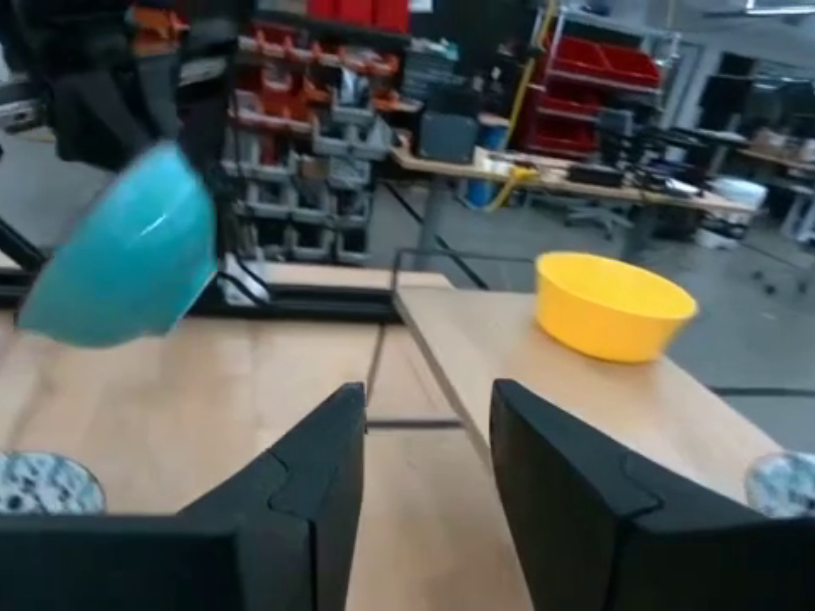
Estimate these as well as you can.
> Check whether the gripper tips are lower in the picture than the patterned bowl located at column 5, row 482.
No.
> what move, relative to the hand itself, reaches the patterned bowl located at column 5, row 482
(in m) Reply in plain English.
About 0.245 m to the left, 0.170 m down and 0.186 m forward.
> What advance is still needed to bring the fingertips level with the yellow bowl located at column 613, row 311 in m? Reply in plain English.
0.254 m or so.
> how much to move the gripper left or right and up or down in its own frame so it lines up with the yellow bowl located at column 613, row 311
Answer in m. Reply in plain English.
To line the gripper up with the yellow bowl located at column 613, row 311 in its own frame, it should move 0.158 m to the right and 0.077 m down.
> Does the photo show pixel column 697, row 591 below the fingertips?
Yes.
